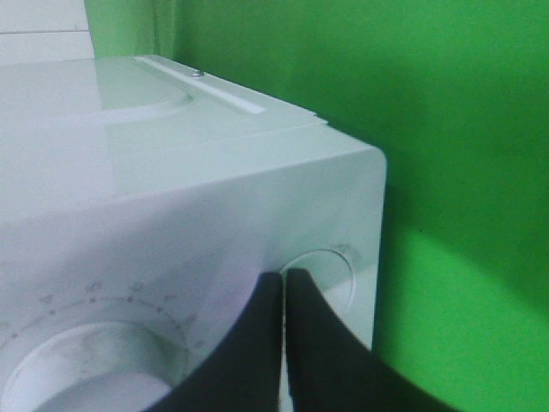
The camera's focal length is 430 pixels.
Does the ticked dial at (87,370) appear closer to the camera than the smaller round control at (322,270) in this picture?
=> Yes.
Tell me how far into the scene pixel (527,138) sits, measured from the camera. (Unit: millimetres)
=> 101 mm.
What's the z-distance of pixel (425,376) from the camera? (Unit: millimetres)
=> 148 mm.
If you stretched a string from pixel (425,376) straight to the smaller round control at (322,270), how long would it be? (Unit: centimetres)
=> 5.9 cm.
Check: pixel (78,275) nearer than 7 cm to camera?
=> No.
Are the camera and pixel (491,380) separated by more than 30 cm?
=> No.
